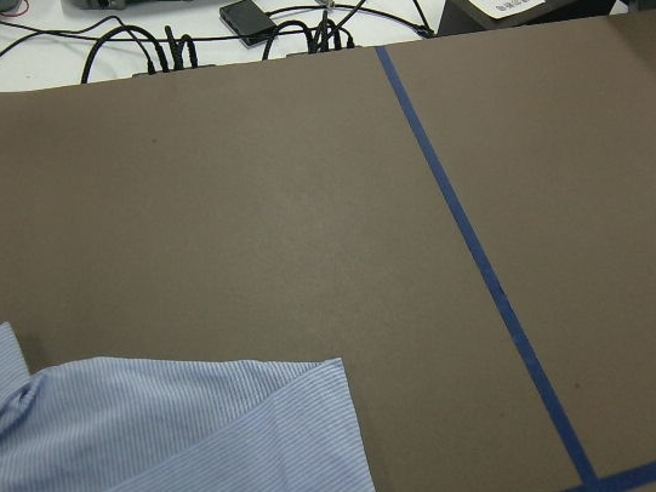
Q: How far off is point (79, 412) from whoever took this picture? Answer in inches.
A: Approx. 12.7 inches.
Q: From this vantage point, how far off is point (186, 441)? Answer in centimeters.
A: Approx. 31.7 centimeters.
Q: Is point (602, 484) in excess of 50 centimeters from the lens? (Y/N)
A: N.
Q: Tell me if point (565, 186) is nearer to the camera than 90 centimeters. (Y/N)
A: Y.
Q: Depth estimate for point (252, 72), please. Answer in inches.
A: Approx. 19.5 inches.
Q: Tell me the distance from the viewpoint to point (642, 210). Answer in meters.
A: Approx. 0.439 meters.
